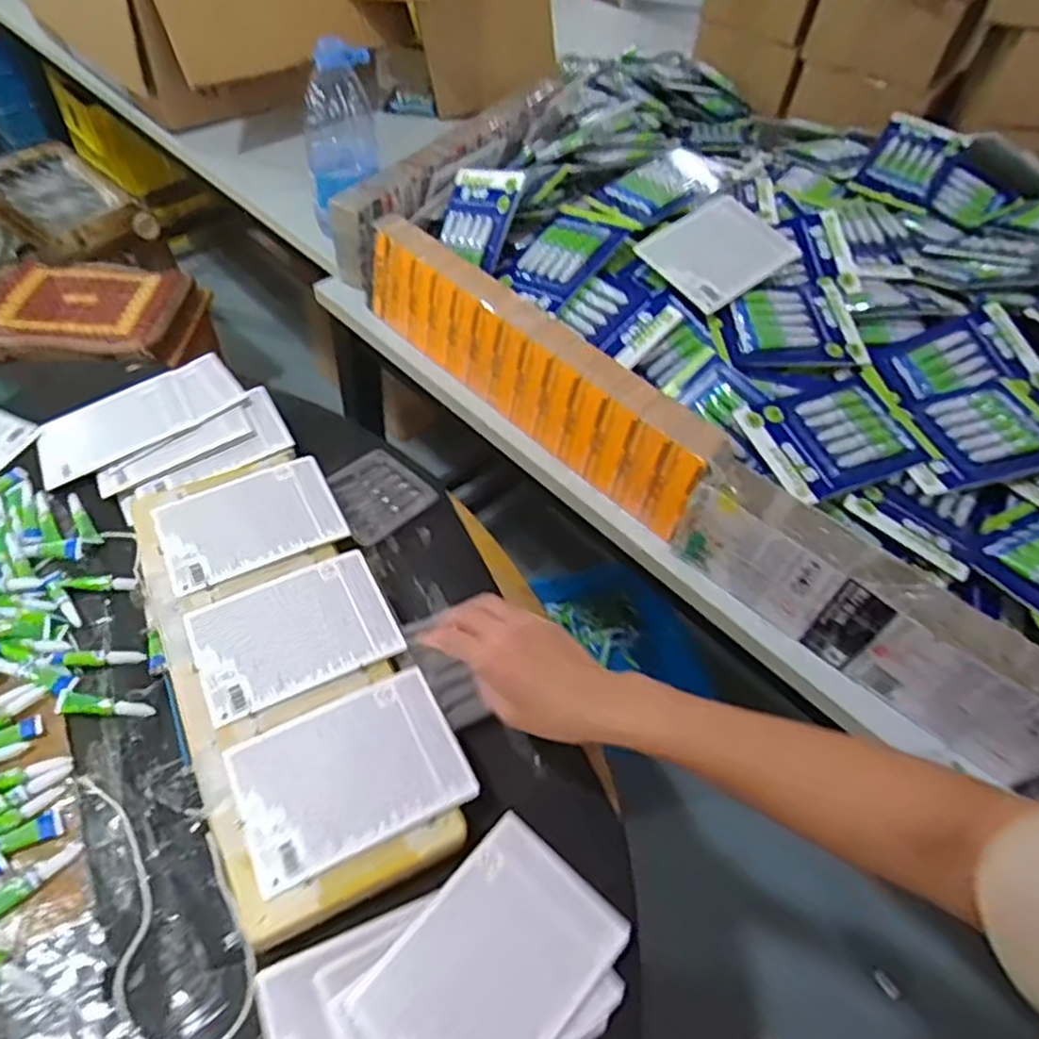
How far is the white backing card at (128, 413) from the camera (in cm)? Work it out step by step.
Edge pixels: (38, 462), (234, 375)
True span ≈ 24.7 cm
Span in the image = √((234 - 38)² + (462 - 375)²) = 214 px
Focal length ≈ 700 px
Distance = focal length × true span / span in the image = 700 × 24.7 / 214 = 80.8 cm
